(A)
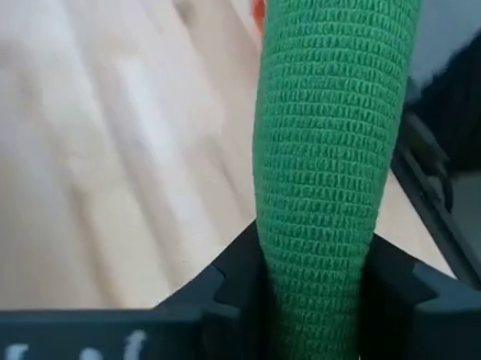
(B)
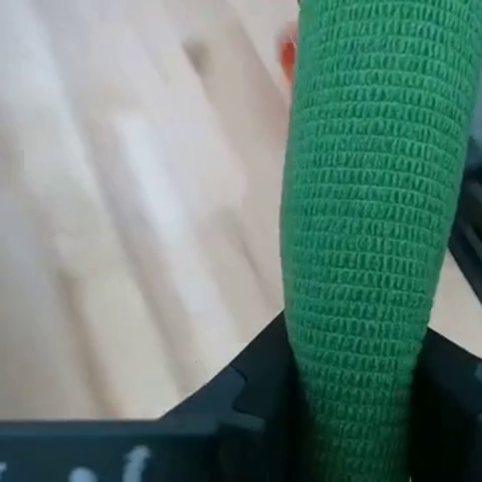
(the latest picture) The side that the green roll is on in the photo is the right.
